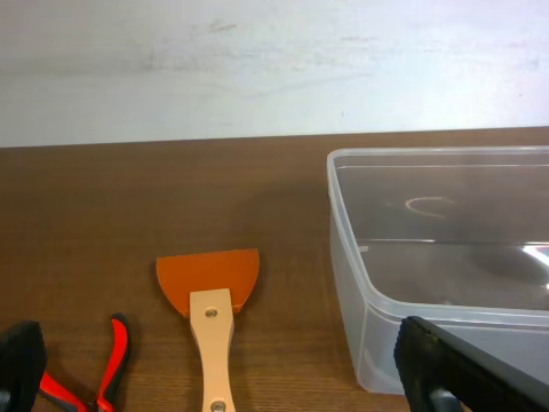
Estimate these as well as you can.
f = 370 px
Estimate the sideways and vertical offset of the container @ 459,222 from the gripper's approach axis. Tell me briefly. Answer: Move 8.7 in right and 3.7 in down.
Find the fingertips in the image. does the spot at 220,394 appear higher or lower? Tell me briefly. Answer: The spot at 220,394 is lower in the image.
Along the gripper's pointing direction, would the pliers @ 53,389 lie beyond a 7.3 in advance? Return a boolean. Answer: false
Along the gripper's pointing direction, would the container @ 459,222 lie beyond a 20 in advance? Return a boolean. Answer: false
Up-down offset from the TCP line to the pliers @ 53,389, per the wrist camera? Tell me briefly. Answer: Approximately 6.0 in down.
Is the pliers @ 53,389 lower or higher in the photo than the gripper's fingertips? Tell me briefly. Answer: In the photo, the pliers @ 53,389 appears lower than the gripper's fingertips.
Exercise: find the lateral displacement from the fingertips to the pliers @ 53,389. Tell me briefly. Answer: Roughly 4.6 in left for the pliers @ 53,389.
